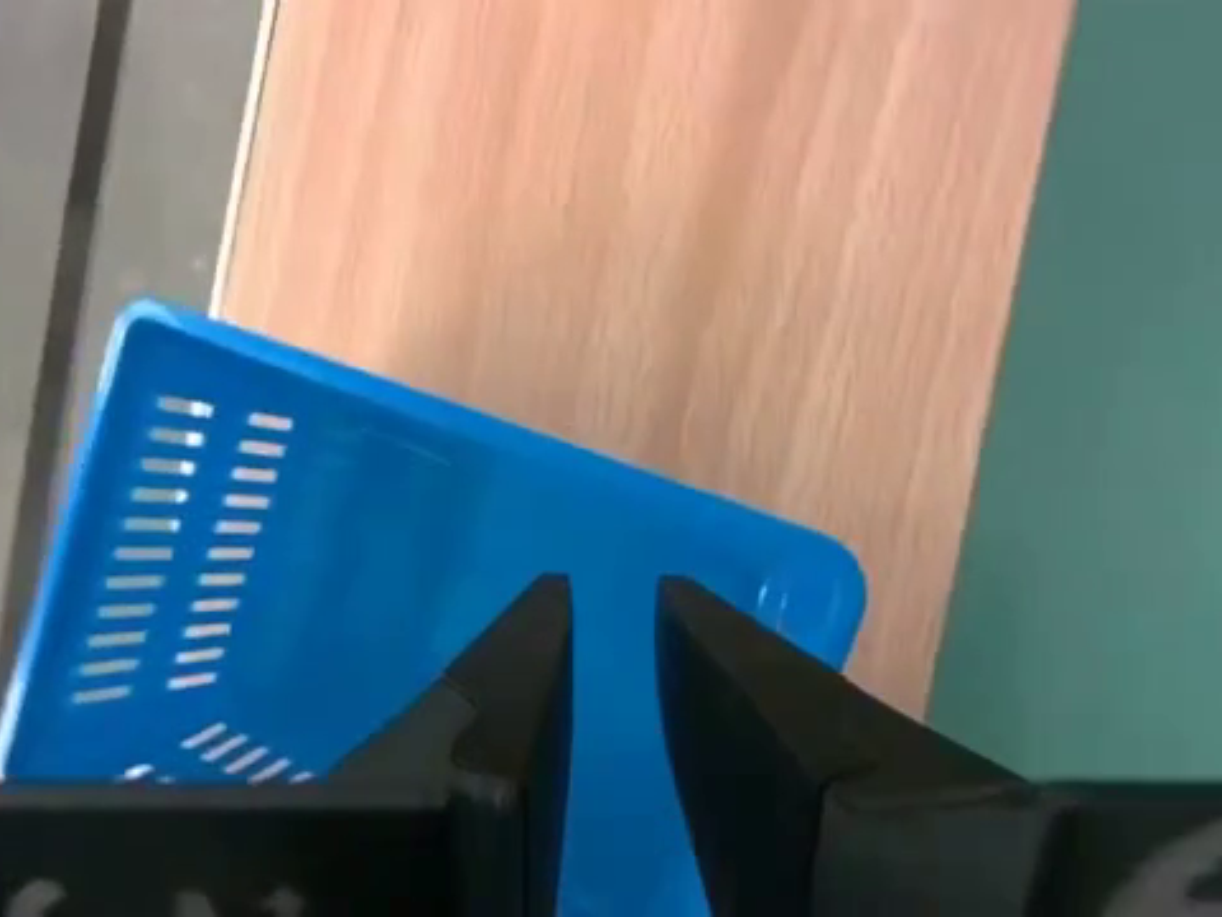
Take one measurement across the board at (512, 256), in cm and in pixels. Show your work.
True size ≈ 17.8 cm
Endpoints: (241, 199), (995, 359)
Apparent size = √((995 − 241)² + (359 − 199)²) = 771 px
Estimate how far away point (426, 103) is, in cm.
19.4
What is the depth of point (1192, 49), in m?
0.183
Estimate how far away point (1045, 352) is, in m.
0.191
